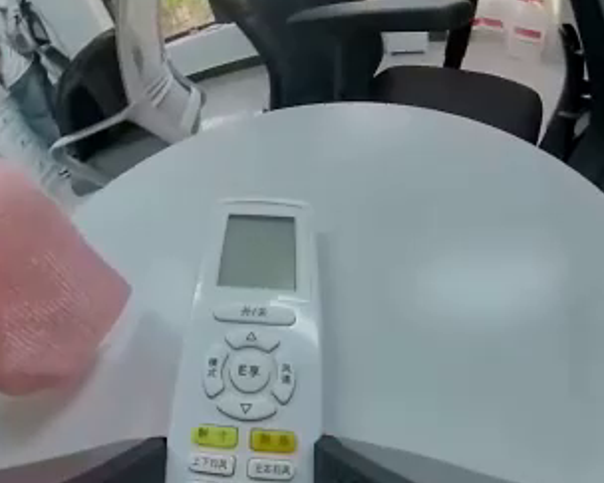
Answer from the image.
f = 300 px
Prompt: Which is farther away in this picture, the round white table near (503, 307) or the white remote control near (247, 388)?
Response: The round white table.

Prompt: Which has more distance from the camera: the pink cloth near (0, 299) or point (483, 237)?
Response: Point (483, 237).

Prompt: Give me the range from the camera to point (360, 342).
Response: 12.6 centimeters.

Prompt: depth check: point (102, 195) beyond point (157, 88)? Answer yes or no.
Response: No.

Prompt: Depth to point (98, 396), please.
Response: 12.4 centimeters.

